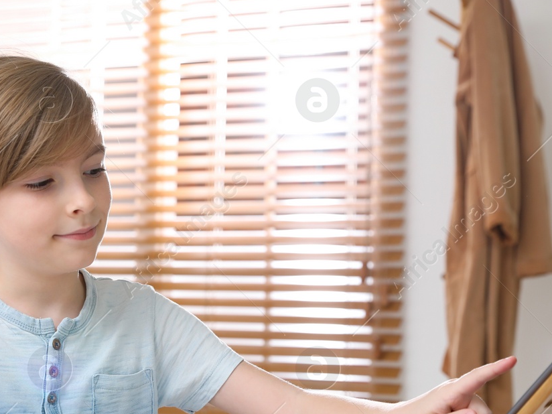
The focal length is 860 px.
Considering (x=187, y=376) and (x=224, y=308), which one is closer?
(x=187, y=376)

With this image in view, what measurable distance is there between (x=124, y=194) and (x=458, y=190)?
1.14 meters

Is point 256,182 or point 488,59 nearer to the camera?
point 488,59

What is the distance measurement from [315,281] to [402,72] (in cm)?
66

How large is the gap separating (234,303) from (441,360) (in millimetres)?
626

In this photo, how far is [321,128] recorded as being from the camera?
103 inches

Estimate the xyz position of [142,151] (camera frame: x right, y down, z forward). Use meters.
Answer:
(-0.43, -0.18, 2.76)

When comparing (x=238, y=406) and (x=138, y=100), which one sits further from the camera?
(x=138, y=100)

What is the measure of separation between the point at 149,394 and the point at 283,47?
1.73m

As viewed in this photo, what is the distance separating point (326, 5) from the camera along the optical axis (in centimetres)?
266

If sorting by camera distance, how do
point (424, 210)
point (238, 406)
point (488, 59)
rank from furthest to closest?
point (424, 210) > point (488, 59) > point (238, 406)

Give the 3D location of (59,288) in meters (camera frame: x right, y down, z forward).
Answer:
(-0.28, 0.11, 1.11)

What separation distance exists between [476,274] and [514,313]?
13cm

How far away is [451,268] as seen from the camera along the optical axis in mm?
2129

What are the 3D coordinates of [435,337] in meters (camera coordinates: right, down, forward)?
(0.45, 0.37, 2.50)

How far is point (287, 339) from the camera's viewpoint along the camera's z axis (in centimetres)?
259

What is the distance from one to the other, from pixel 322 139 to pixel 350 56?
0.26m

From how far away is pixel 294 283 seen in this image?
2589 mm

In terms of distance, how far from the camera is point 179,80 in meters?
2.76

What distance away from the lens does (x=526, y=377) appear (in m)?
2.33

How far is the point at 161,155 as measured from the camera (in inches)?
109

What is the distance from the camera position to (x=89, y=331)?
3.65 ft

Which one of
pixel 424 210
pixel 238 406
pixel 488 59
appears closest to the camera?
pixel 238 406
